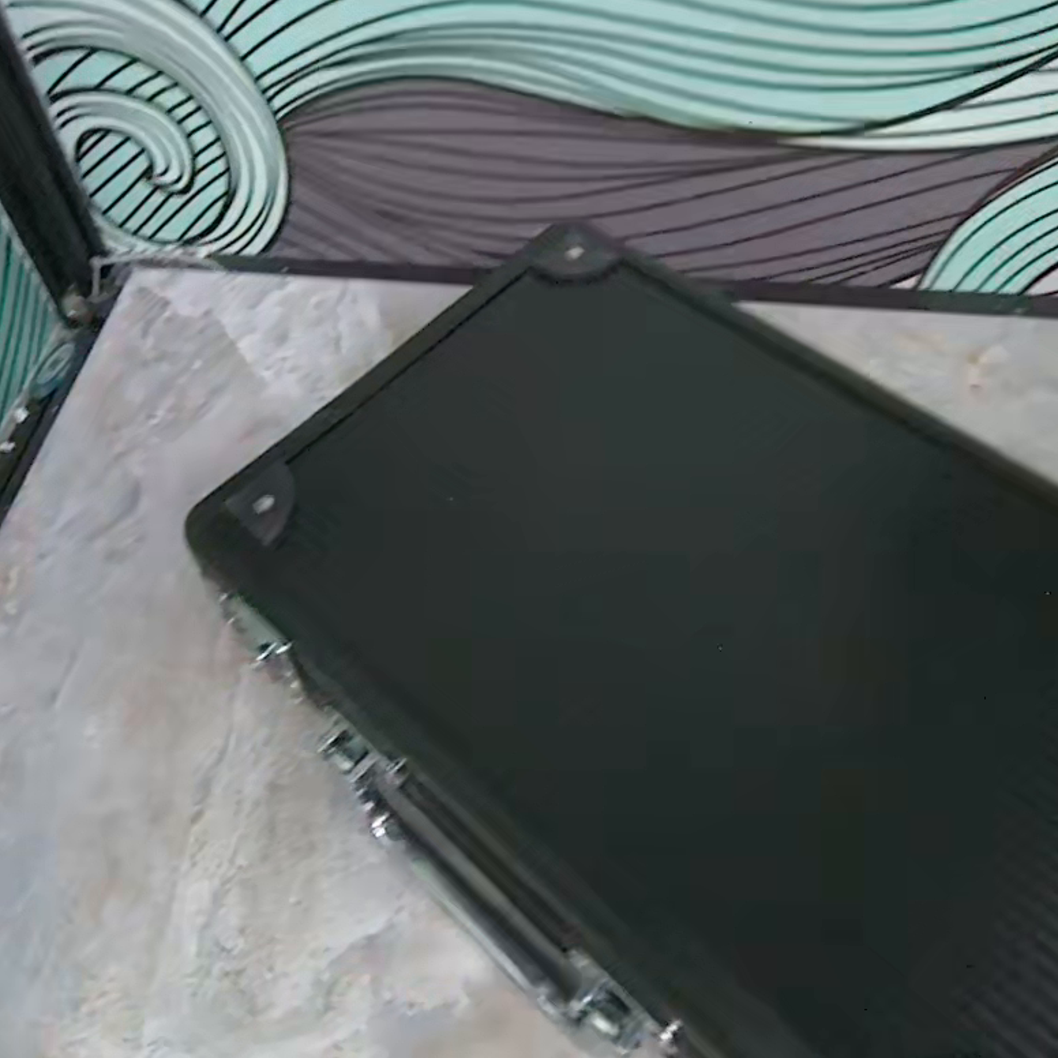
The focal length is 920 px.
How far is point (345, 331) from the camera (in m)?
0.443
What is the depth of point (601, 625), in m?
0.290
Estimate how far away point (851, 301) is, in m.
0.459
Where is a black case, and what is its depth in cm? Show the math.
Pixel: (768, 689)
Endpoints: (540, 1006), (883, 389)
Size in pixels = √((883 − 540)² + (1006 − 389)²) = 706 px
Physical size ≈ 22.5 cm
Distance = focal length × physical size ÷ size in pixels = 920 × 22.5 ÷ 706 = 29.3 cm
